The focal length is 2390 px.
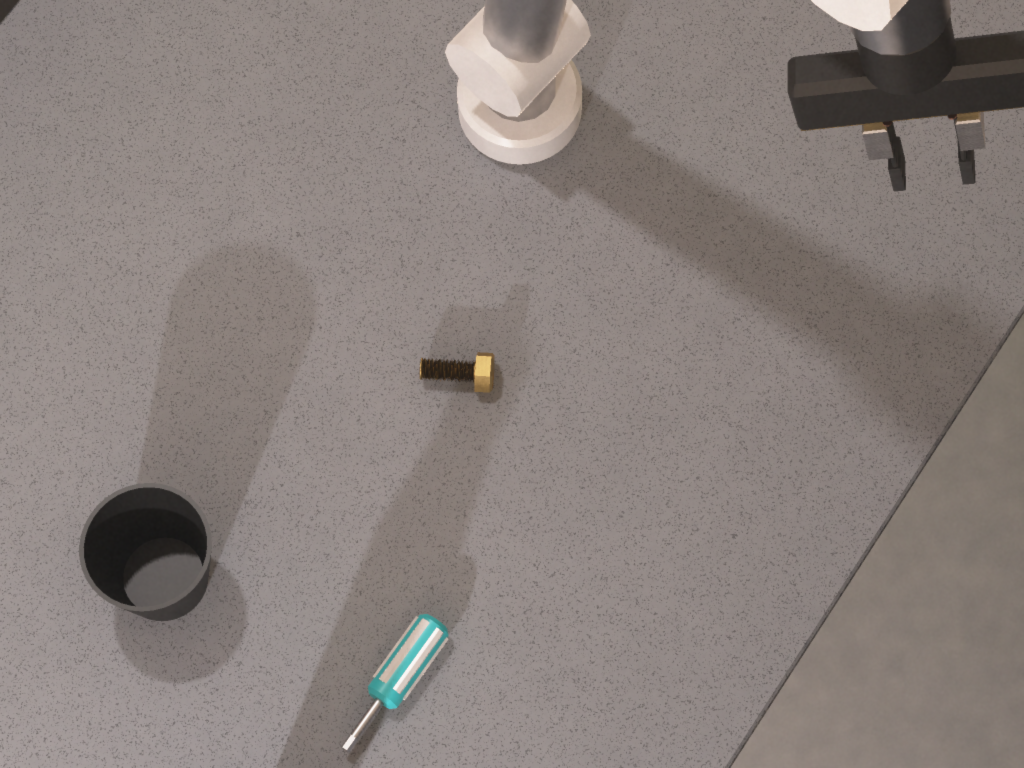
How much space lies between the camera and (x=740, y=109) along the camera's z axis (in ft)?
5.59

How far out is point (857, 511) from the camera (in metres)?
1.60

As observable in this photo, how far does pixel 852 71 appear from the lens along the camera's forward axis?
123.7 centimetres

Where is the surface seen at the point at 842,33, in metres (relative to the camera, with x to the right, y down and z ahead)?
(0.239, -0.253, 1.723)

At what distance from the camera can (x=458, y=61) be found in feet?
5.27

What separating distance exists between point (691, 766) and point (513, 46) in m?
0.48

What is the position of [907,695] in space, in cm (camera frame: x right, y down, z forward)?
(40.5, 31.9, 244.4)

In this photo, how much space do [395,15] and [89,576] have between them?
1.585ft

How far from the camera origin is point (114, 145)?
5.588 ft

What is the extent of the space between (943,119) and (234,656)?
0.62 metres

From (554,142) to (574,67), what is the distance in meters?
0.06

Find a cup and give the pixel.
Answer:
(148, 551)

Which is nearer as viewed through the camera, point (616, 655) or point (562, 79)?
point (616, 655)

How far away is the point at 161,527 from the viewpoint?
1.59 metres

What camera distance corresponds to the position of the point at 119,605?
1.51m

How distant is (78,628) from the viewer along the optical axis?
62.40 inches

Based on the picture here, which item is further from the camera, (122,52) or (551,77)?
(122,52)

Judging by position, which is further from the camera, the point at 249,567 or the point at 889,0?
the point at 249,567
